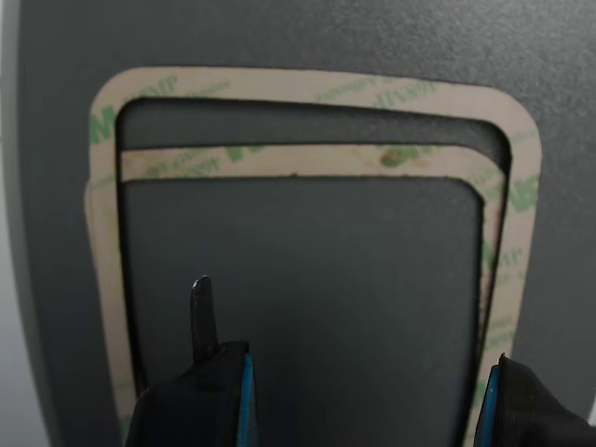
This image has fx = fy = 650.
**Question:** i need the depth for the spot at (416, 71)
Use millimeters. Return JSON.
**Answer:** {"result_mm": 201}

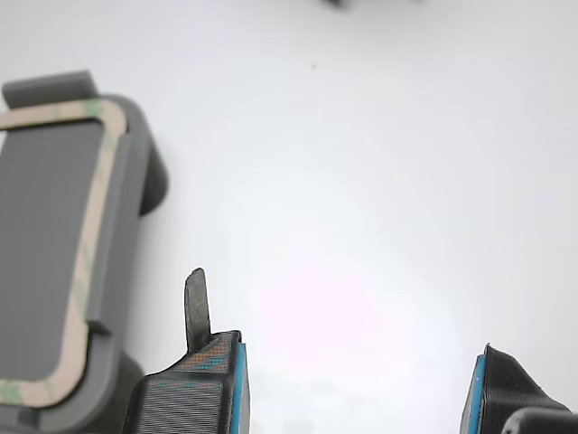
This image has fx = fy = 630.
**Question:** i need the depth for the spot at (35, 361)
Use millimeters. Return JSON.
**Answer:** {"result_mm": 234}

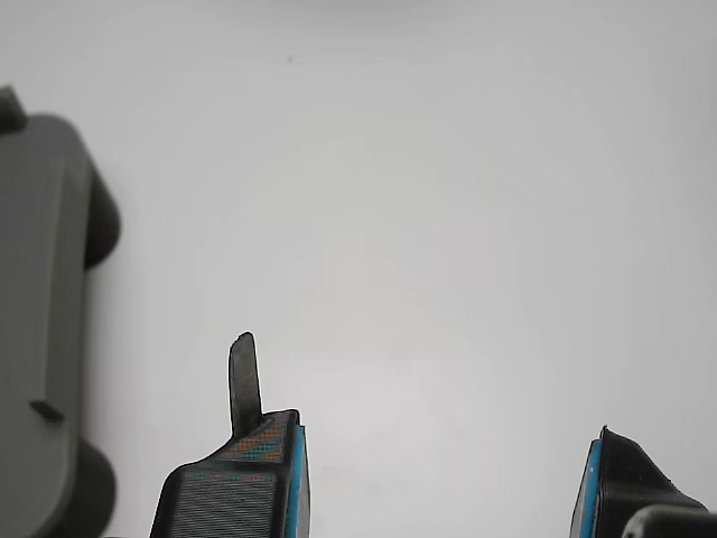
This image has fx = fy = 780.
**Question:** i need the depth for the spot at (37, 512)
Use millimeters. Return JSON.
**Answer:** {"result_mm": 216}

